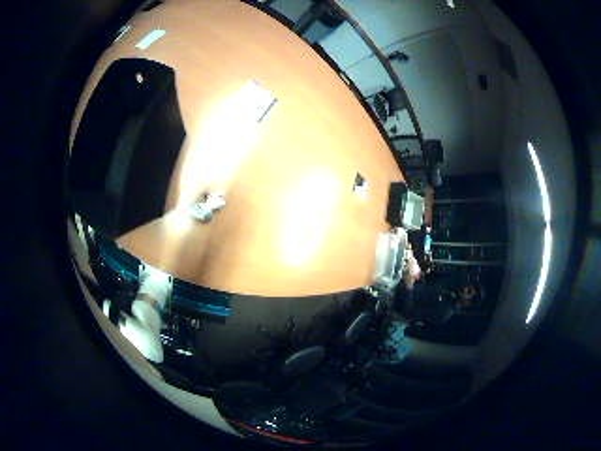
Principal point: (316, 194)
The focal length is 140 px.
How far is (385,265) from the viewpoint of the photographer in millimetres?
982

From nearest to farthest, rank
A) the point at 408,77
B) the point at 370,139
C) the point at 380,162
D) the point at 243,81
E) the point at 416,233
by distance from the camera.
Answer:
1. the point at 243,81
2. the point at 370,139
3. the point at 380,162
4. the point at 416,233
5. the point at 408,77

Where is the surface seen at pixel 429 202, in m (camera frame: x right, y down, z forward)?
(2.502, 0.217, 2.641)

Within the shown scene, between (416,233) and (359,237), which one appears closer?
(359,237)

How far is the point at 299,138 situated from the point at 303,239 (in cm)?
46.3

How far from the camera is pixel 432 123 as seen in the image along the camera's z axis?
2.23 meters

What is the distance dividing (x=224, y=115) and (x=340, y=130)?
65.5 cm

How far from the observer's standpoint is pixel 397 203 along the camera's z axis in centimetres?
117.6

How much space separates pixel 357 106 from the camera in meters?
1.02

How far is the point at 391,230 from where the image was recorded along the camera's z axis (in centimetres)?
131.2

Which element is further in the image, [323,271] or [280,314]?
[280,314]

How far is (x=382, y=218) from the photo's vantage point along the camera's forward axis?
46.21 inches

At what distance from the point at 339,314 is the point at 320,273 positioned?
81.23 inches

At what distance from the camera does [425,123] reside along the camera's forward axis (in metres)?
2.33

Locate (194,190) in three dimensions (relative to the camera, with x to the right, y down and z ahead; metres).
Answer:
(-0.384, -0.005, 0.351)

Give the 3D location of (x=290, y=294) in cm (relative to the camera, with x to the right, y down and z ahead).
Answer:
(-12.3, 46.0, 54.7)

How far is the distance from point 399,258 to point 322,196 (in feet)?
3.33

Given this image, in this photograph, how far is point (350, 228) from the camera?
85.0 cm

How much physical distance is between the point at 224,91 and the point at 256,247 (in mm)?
607

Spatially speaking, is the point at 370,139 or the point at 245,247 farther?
the point at 370,139

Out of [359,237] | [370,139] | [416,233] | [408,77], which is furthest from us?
[408,77]

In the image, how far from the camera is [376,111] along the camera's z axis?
7.418ft

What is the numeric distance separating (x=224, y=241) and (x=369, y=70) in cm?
299.0
